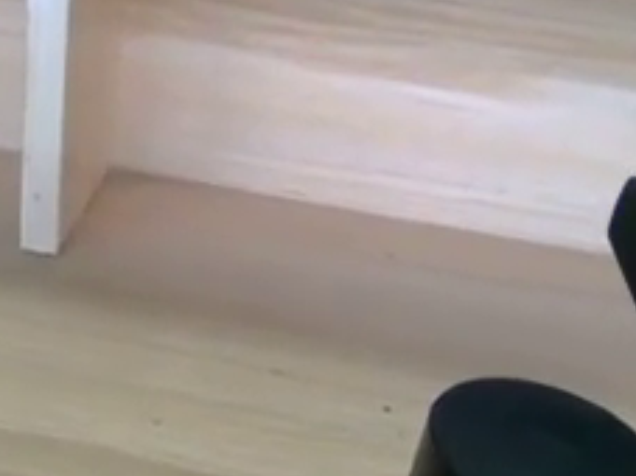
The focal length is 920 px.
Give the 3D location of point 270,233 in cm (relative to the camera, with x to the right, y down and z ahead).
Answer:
(-2.4, -0.2, 44.7)

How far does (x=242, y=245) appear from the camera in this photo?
0.432 m

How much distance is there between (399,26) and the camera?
17.23 inches

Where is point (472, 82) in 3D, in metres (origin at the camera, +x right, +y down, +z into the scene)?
(0.072, -0.074, 0.448)

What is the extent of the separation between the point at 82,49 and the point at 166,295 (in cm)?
11.5

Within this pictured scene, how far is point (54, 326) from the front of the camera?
35.6 cm

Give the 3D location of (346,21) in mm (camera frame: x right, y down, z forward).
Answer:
(12, -102, 438)

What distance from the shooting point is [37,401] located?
1.040ft

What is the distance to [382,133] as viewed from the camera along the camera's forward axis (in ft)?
1.516

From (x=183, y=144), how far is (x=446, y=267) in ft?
0.485

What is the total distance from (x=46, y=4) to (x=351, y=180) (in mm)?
182

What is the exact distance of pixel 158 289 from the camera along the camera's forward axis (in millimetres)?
389

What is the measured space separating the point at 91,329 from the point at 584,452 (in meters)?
0.266

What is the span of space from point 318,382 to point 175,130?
0.579 feet

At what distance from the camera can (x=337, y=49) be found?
0.444m

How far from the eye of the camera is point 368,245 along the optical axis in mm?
451

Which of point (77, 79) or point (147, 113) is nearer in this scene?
point (77, 79)

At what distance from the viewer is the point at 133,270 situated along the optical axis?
1.310 feet

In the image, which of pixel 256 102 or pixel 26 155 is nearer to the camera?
pixel 26 155

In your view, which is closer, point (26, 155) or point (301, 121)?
point (26, 155)

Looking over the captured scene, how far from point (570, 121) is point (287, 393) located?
205 millimetres
